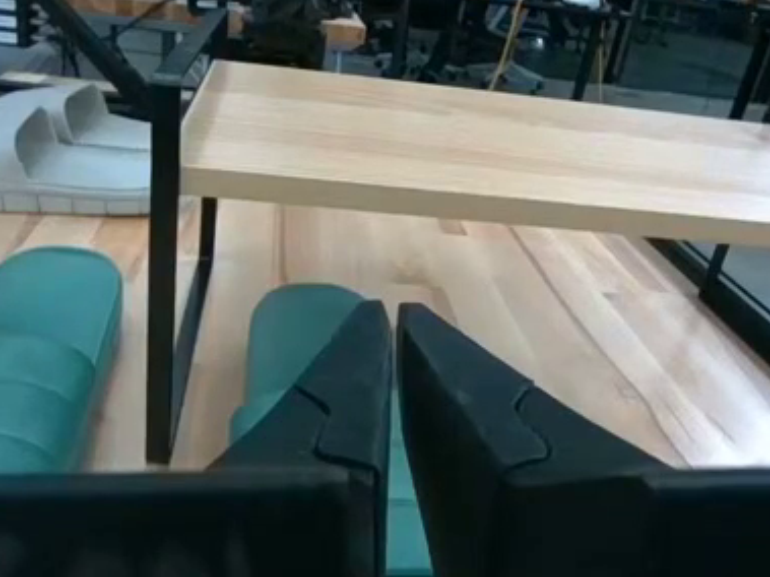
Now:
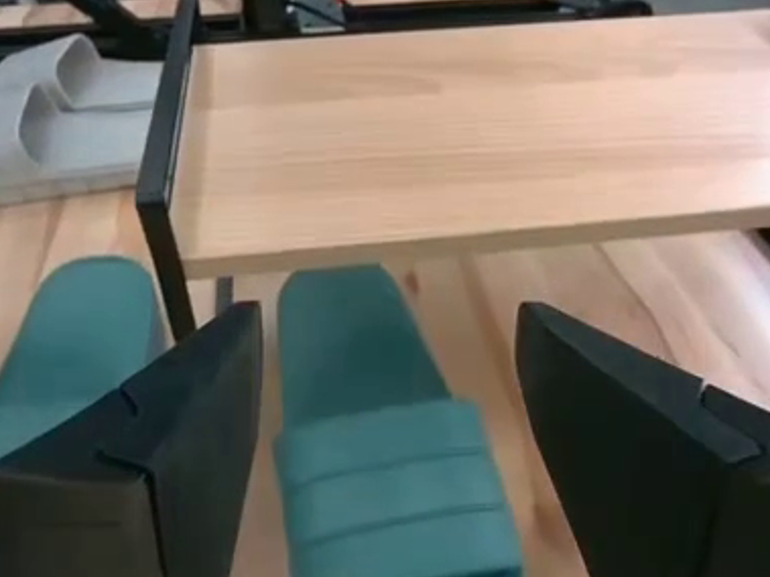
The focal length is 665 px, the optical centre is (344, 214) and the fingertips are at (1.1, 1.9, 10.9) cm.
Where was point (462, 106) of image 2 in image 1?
[469, 127]
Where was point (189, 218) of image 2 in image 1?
[193, 143]
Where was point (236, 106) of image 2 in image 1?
[250, 94]
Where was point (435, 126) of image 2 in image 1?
[443, 133]
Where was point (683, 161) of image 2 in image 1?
[681, 185]
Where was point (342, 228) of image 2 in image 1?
[344, 171]
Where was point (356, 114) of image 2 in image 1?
[367, 116]
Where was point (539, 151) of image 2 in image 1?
[541, 159]
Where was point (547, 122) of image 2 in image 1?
[551, 146]
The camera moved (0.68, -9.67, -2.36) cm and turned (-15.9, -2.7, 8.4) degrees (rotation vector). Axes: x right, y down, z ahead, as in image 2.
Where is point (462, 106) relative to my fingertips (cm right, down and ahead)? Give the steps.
In image 1: (469, 127)
Lens distortion: small
With the camera's turn undone = (469, 127) rotated by (15.9, 2.7, -8.4) degrees = (484, -97)
Disparity in y = -97 - 106 = -203 px
Pixels from centre = -97 - 214 = -311 px
Depth = (focal length * move down - pixels from centre * move ahead) / disparity = (665 * (-9.67) - (-311) * (-2.36)) / (-203) = (-6430.55 - 733.96) / (-203) = -7164.51 / (-203) = 35.3 cm
Right of the camera = (x - centre x) * depth / focal length = (462 - 344) * 35.3 / 665 = 6.3 cm
Down from the camera = (y - centre y) * depth / focal length = (106 - 214) * 35.3 / 665 = -5.7 cm
From the fingertips = (right, down, depth) - fingertips = (6.3, -5.7, 35.3) - (1.1, 1.9, 10.9) = (5.2, -7.6, 24.4) cm
If I closed now, would that point be between the fingertips? no
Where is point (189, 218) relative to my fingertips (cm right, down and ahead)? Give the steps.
In image 1: (193, 143)
Lens distortion: small
With the camera's turn undone = (193, 143) rotated by (15.9, 2.7, -8.4) degrees = (194, -29)
Disparity in y = -29 - 218 = -247 px
Pixels from centre = -29 - 214 = -243 px
Depth = (focal length * move down - pixels from centre * move ahead) / disparity = (665 * (-9.67) - (-243) * (-2.36)) / (-247) = (-6430.55 - 573.48) / (-247) = -7004.03 / (-247) = 28.4 cm
Right of the camera = (x - centre x) * depth / focal length = (189 - 344) * 28.4 / 665 = -6.6 cm
Down from the camera = (y - centre y) * depth / focal length = (218 - 214) * 28.4 / 665 = 0.2 cm
From the fingertips = (right, down, depth) - fingertips = (-6.6, 0.2, 28.4) - (1.1, 1.9, 10.9) = (-7.7, -1.7, 17.5) cm
If I closed now, would that point be between the fingertips? no
